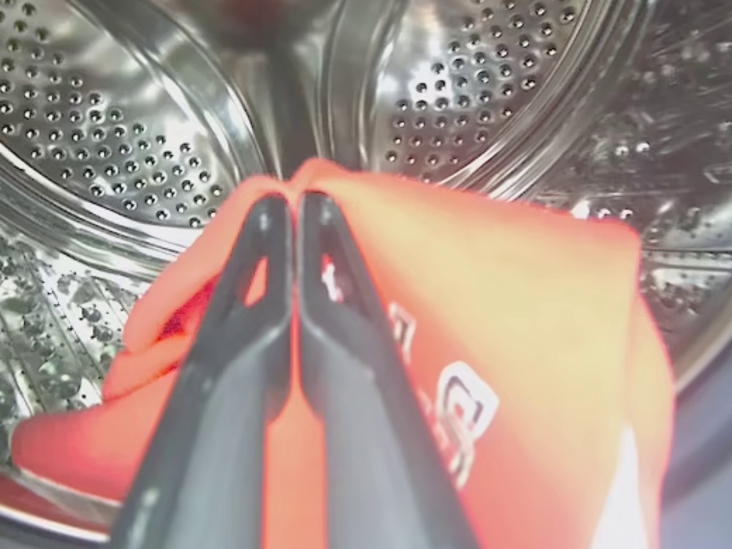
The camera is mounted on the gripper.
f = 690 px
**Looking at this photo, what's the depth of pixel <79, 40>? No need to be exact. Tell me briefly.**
47 centimeters, roughly.

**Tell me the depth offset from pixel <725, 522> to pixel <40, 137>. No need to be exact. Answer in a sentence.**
The gap is 27 centimeters.

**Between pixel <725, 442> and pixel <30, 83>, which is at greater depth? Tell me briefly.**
Looks like pixel <30, 83>.

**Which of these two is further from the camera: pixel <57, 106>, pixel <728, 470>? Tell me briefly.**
Pixel <57, 106>.

